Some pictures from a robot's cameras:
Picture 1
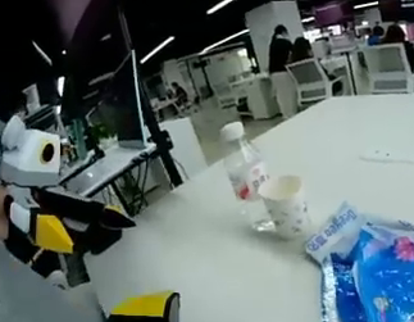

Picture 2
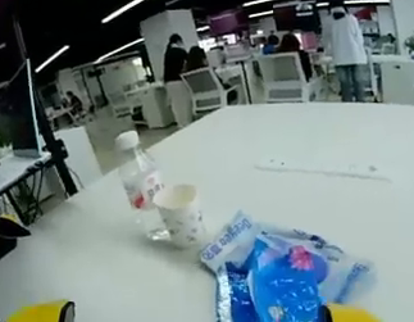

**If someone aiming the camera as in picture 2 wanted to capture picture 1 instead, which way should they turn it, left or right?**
left

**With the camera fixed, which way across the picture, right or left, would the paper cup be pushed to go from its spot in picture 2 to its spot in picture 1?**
right

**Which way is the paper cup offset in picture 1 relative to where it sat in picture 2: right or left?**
right

